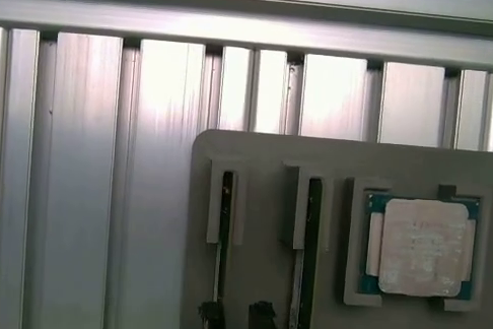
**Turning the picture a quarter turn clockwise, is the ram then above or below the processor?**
Above.

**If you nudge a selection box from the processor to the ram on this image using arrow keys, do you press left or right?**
Left.

